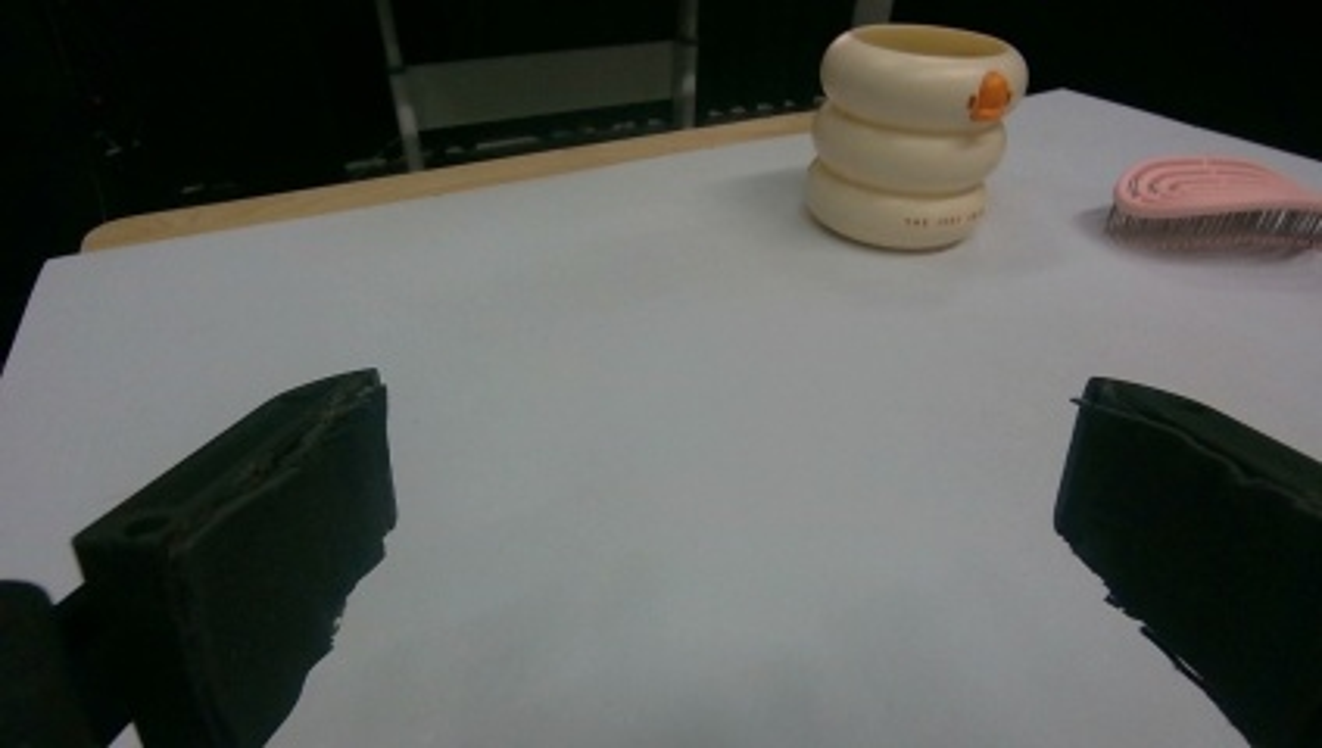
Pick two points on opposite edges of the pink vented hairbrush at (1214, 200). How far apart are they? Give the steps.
True size ≈ 5.5 cm
Opposite edges: (1214, 157), (1214, 247)
Size in the image = 247 - 157 = 90 px
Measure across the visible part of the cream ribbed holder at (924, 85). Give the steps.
True size ≈ 9.9 cm
Opposite edges: (814, 124), (1006, 148)
Size in the image = sqrt((1006 - 814)^2 + (148 - 124)^2) = 193 px
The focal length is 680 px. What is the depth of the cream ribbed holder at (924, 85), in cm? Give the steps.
Distance from the camera = focal length * true size / size in the image = 680 * 9.9 / 193 = 34.9 cm
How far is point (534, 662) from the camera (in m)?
0.18
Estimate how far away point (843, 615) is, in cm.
19.4
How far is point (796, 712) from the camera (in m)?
0.17
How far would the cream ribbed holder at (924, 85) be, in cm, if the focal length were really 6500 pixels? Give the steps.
Distance from the camera = focal length * true size / size in the image = 6500 * 9.9 / 193 = 333.4 cm
